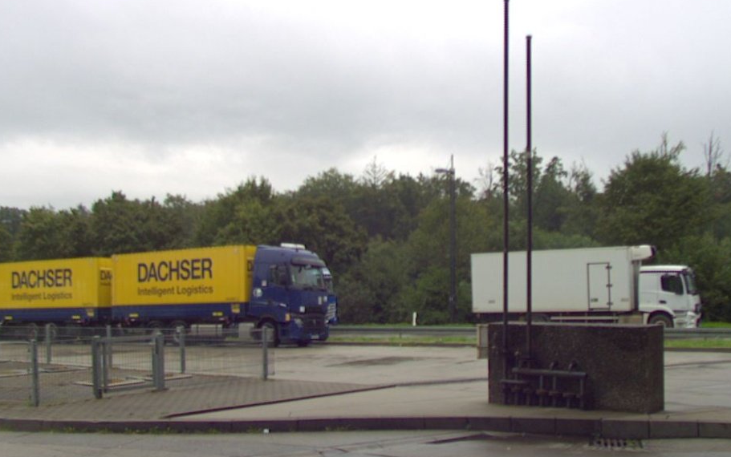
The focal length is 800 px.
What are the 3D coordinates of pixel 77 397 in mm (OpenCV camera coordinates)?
(-4385, 2484, 11845)

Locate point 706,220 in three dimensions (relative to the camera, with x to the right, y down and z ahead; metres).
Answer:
(18.20, -0.37, 43.92)

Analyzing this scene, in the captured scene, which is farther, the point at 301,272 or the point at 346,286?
the point at 346,286

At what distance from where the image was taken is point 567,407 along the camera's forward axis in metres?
10.1

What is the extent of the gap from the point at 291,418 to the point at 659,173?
1573 inches

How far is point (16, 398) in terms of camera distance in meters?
12.1

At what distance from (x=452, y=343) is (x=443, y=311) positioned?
1693cm

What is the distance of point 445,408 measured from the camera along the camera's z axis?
1033 centimetres

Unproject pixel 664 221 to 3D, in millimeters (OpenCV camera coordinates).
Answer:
(15464, -291, 42443)

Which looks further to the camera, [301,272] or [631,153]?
[631,153]

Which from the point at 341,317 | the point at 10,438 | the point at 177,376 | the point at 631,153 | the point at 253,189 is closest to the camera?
the point at 10,438

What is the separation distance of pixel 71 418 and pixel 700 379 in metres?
12.1

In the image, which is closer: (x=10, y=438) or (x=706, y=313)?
(x=10, y=438)

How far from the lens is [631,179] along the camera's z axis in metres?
45.2

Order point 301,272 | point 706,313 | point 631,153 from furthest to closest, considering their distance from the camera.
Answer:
point 631,153 → point 706,313 → point 301,272

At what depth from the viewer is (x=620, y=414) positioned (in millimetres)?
9537

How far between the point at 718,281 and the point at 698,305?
251 inches

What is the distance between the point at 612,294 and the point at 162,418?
29811 mm

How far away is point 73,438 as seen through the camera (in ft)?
30.4

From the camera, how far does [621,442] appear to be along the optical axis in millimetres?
8942

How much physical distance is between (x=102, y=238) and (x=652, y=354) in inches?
2167

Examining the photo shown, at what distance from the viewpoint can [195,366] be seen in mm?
12983

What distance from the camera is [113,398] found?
11783 mm
